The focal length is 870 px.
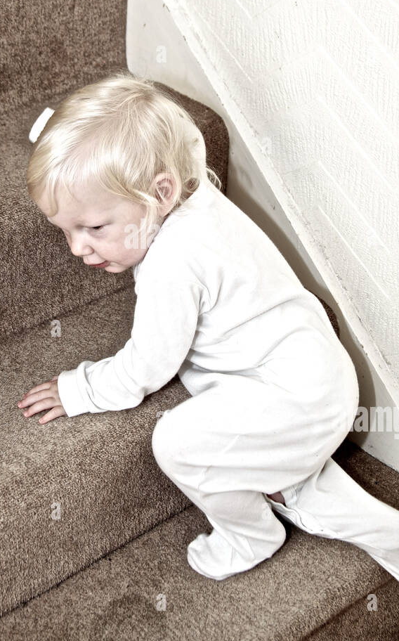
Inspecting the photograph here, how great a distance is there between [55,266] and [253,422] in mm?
406

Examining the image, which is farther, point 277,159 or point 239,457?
point 277,159

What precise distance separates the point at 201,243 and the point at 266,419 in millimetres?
243

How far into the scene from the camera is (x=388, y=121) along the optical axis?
115cm

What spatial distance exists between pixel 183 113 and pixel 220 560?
1.99 ft

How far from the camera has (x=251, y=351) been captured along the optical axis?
1.16 m

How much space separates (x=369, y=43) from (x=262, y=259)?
318mm

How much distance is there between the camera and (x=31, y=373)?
4.15ft

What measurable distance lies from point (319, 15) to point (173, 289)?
0.44m

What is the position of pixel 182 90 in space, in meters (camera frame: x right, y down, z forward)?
(-0.03, -0.40, 1.47)

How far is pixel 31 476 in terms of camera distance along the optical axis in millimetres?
1115

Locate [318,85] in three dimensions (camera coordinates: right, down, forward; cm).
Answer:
(17, -33, 122)

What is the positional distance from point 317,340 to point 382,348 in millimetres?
204

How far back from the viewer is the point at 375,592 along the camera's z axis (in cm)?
125

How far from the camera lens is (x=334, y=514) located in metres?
1.23

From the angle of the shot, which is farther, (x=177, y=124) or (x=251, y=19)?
(x=251, y=19)

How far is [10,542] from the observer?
111 centimetres

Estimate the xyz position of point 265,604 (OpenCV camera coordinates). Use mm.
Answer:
(86, 375, 1177)

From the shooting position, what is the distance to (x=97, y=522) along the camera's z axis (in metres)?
1.20

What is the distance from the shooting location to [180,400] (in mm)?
1256
